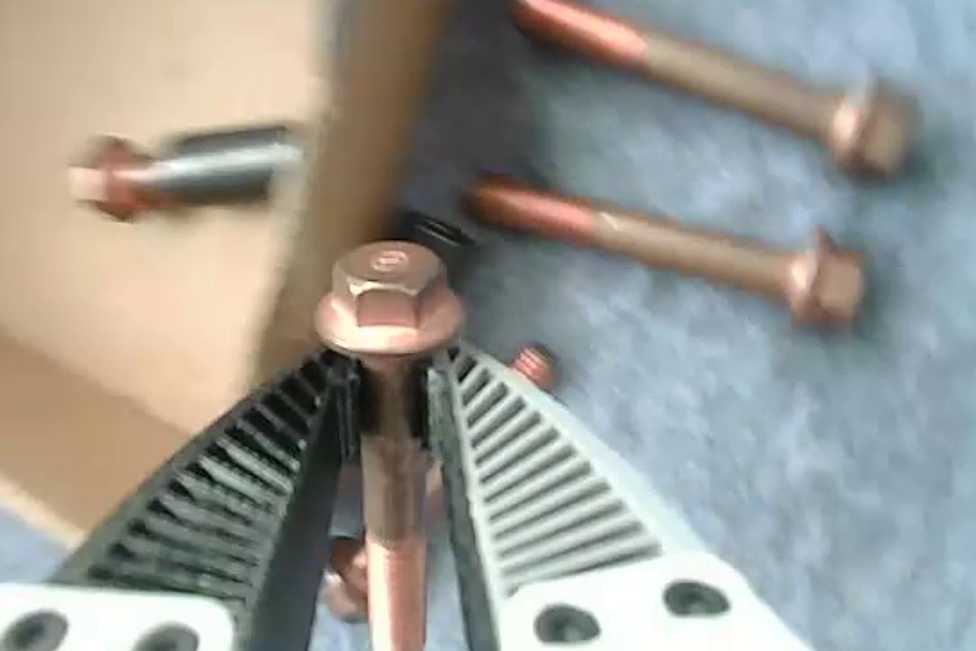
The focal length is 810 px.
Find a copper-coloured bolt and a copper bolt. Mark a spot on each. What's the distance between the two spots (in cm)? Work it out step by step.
Copper-coloured bolt: at (392, 311), depth ≈ 11.6 cm
Copper bolt: at (862, 122), depth ≈ 14.1 cm
Offset in the image plane ≈ 8.6 cm
Depth offset = 14.1 - 11.6 = 2.5 cm
Straight-line distance = sqrt(offset in the image plane^2 + depth offset^2) = sqrt(8.6^2 + 2.5^2) = 9.0 cm
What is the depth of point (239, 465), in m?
0.099
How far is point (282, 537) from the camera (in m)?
0.090
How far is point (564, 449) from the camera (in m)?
0.100
